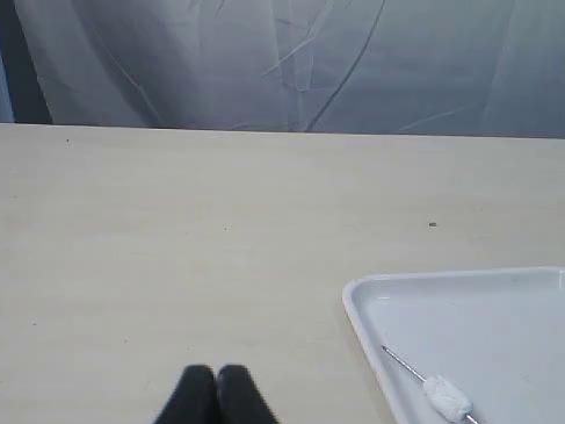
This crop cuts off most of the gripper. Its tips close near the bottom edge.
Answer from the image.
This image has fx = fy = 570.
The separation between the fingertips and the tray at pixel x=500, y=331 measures 32 cm.
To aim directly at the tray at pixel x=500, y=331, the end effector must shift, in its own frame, down.
